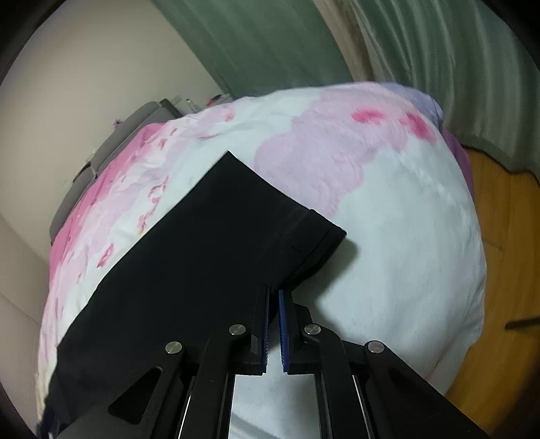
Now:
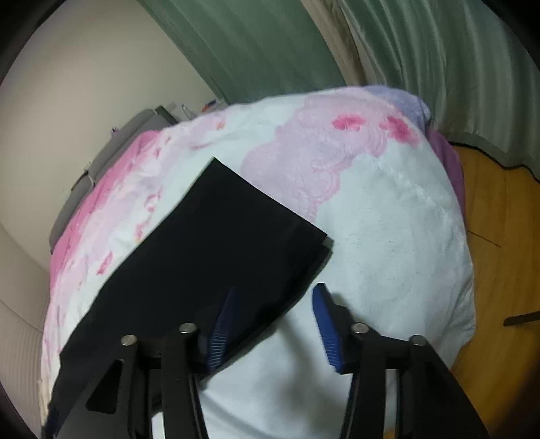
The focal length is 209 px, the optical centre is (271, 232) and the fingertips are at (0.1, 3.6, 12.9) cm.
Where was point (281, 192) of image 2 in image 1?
[299, 183]
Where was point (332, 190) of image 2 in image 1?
[355, 182]
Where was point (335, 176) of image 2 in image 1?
[358, 168]
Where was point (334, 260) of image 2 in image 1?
[360, 255]
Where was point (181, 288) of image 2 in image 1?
[189, 283]
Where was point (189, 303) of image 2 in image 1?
[198, 299]
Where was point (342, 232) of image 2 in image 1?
[367, 226]
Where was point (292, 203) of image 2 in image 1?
[311, 194]
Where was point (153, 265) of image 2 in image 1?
[158, 258]
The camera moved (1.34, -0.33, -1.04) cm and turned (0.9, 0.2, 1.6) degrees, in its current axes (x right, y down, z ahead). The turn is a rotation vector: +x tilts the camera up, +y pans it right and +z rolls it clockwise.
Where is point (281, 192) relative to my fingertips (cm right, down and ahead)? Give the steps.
Match in image 1: (299, 183)
Lens distortion: small
With the camera's turn undone = (299, 183) rotated by (-0.9, -0.2, -1.6) degrees = (297, 186)
Disparity in x = 297 - 281 = 16 px
Pixels from centre = 297 - 271 = 26 px
Depth = (focal length · move right - pixels from centre · move ahead) / disparity = (209 · 1.34 - 26 · (-1.04)) / 16 = (280.06 - (-27.04)) / 16 = 307.1 / 16 = 19.2 cm
Right of the camera = (x - centre x) · depth / focal length = (281 - 271) · 19.2 / 209 = 0.9 cm
Down from the camera = (y - centre y) · depth / focal length = (192 - 232) · 19.2 / 209 = -3.7 cm
Offset = (right, down, depth) - fingertips = (0.9, -3.7, 19.2) - (0.1, 3.6, 12.9) = (0.8, -7.3, 6.3) cm
Between the fingers? no
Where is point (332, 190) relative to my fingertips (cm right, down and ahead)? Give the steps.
Match in image 1: (355, 182)
Lens distortion: too large to triangulate
Depth by eye ≈ 15.5 cm
Right of the camera ≈ 4.7 cm
Down from the camera ≈ -3.3 cm
Offset = (right, down, depth) - fingertips = (4.7, -3.3, 15.5) - (0.1, 3.6, 12.9) = (4.6, -6.9, 2.6) cm
Between the fingers? no
